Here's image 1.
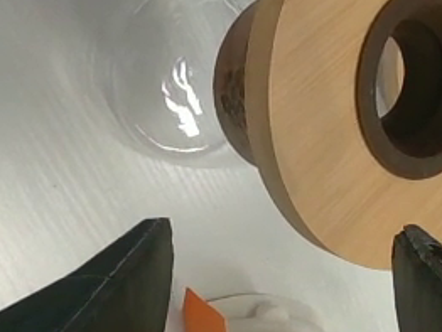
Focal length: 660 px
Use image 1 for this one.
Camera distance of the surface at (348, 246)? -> 7.5 in
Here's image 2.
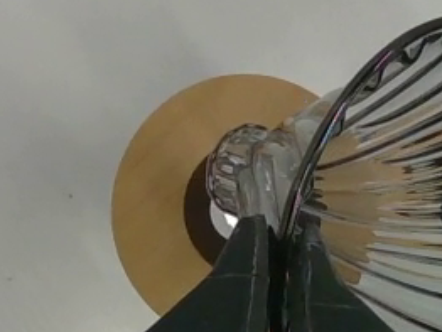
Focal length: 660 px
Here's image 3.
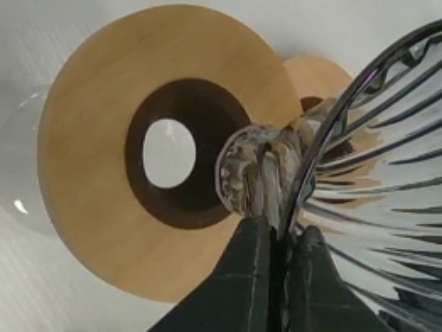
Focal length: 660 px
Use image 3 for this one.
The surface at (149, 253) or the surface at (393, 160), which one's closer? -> the surface at (393, 160)
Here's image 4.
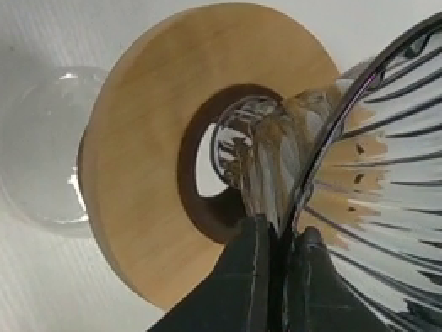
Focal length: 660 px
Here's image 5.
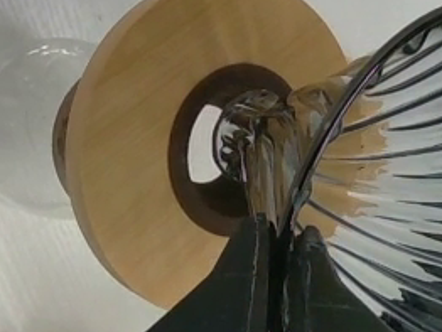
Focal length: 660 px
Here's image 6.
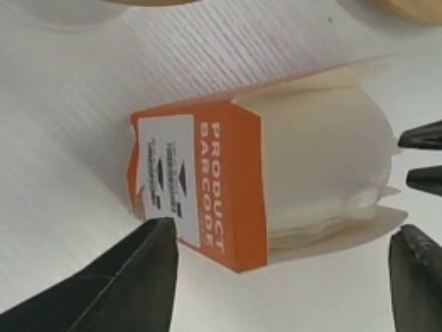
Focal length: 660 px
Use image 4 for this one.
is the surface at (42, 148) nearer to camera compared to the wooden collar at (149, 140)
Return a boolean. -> false
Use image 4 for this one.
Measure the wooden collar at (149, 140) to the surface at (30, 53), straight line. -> 5.8 in
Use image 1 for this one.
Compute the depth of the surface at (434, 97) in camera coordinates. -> 8.6 in
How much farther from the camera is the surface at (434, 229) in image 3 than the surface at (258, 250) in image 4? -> 2.8 in
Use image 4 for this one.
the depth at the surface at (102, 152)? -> 8.4 in
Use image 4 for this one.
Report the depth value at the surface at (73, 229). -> 14.4 in
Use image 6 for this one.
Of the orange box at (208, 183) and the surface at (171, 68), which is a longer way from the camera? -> the surface at (171, 68)
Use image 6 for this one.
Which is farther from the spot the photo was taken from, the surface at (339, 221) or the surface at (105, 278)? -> the surface at (339, 221)
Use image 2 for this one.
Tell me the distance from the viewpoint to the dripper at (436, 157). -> 7.5 in
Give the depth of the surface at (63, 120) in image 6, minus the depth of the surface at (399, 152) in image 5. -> 4.4 in
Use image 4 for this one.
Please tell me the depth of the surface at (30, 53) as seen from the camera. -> 13.4 in
